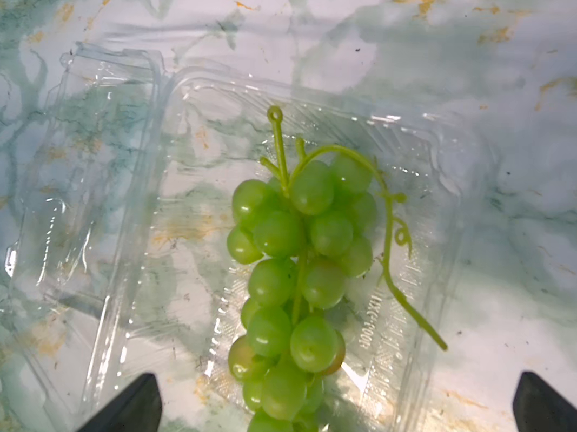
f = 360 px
How much more forward travel do the fingers need to be level with the green grapes at [293, 296], in cm? 5.3 cm.
Lateral shift needed to align the end effector with the green grapes at [293, 296], in cm? Left by 1.5 cm.
